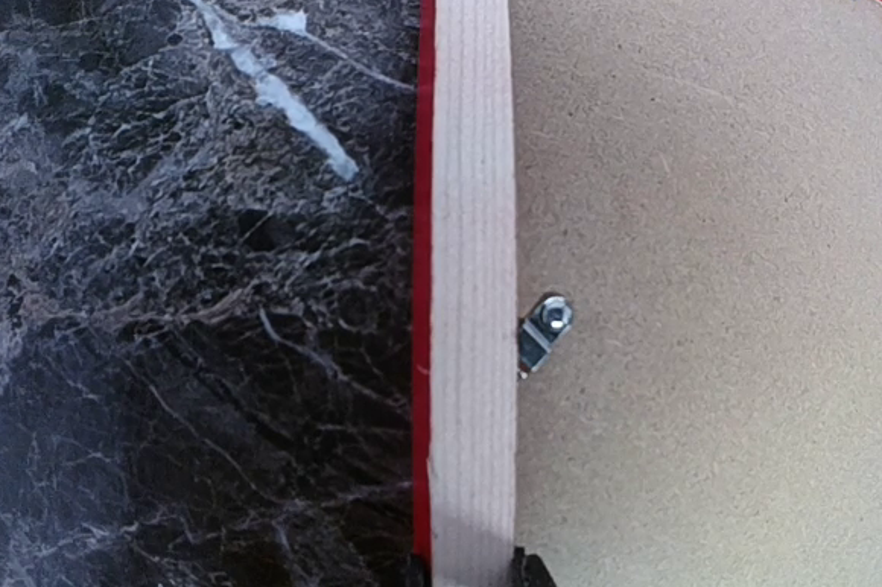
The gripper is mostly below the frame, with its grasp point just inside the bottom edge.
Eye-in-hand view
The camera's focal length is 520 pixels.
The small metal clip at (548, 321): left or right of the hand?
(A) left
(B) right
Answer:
B
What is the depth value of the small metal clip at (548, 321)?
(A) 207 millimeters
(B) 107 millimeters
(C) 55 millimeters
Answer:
B
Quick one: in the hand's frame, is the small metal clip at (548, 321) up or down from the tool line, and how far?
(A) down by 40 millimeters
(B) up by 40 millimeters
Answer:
B
